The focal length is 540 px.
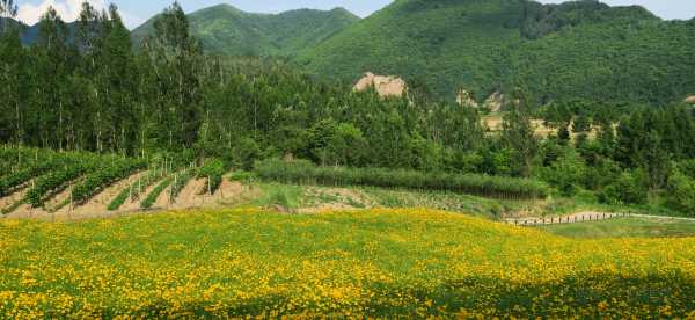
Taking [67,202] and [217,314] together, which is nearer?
[217,314]

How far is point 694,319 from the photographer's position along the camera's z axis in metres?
16.3

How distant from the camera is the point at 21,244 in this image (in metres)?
31.0

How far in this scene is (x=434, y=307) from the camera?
1938 cm

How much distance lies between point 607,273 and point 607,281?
325cm

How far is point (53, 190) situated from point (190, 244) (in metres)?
48.2

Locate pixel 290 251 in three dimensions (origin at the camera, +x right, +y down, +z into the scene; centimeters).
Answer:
(-349, 553, 3309)

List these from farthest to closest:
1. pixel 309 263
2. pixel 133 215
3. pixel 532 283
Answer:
pixel 133 215
pixel 309 263
pixel 532 283

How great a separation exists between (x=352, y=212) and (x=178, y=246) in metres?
21.3

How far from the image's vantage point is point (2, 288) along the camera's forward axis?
2155cm

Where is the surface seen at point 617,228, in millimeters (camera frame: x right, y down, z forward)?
(38246, 9746, 76938)

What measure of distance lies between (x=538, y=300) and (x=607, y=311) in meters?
2.53

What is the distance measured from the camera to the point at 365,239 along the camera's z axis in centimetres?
3662

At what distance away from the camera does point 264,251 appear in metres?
32.6

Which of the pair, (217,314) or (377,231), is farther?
(377,231)

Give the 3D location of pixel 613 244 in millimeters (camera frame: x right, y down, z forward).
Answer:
(19437, 6140, 39781)

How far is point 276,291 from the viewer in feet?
72.8

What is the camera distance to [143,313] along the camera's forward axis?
59.9 ft

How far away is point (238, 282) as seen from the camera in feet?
80.4

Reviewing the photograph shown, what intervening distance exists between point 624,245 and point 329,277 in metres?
24.5

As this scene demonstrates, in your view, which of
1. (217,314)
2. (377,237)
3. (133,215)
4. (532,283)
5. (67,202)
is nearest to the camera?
(217,314)

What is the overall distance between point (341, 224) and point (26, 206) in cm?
4420

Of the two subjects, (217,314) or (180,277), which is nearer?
(217,314)
